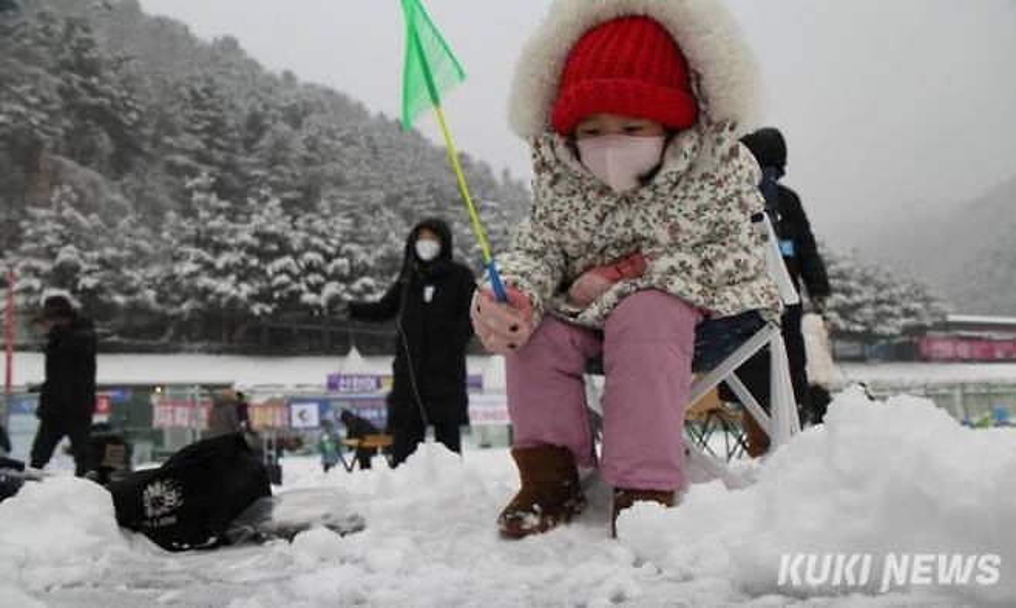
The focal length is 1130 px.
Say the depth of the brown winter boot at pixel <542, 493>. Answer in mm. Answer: 1800
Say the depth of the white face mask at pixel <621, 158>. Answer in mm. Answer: 1864
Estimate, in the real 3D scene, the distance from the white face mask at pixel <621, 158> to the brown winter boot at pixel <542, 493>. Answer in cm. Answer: 56.0
